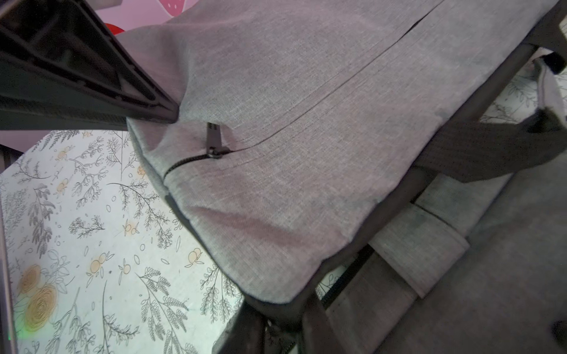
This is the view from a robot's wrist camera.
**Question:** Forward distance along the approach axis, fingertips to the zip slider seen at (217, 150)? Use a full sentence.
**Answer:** The zip slider seen at (217, 150) lies ahead of the gripper tips, along the gripper axis, by 37 millimetres.

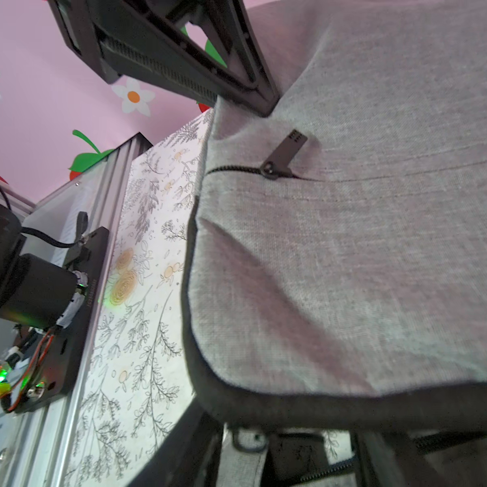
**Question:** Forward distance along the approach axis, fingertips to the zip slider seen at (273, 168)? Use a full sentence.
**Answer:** The zip slider seen at (273, 168) lies ahead of the gripper tips, along the gripper axis, by 55 millimetres.

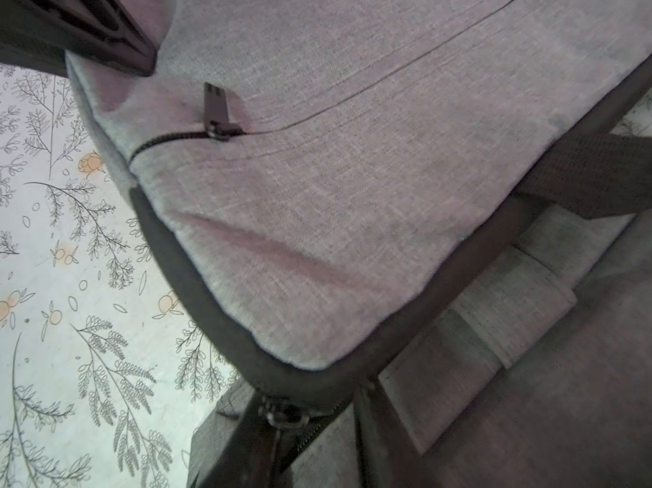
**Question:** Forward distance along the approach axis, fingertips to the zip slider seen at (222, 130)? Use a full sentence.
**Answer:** The zip slider seen at (222, 130) lies ahead of the gripper tips, along the gripper axis, by 38 millimetres.

